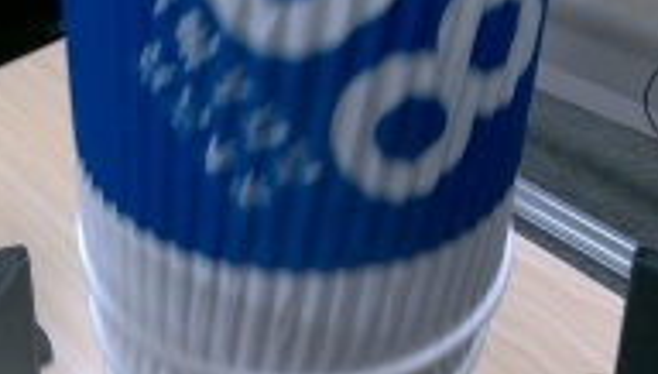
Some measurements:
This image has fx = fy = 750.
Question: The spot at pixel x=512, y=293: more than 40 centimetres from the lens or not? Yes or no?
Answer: yes

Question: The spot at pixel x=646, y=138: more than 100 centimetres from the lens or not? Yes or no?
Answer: yes

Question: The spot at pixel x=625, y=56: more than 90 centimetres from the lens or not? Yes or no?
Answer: yes

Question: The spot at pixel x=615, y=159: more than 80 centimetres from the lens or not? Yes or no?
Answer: yes

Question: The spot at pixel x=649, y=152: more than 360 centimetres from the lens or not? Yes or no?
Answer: no

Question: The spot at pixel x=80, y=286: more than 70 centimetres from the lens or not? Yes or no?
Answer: no

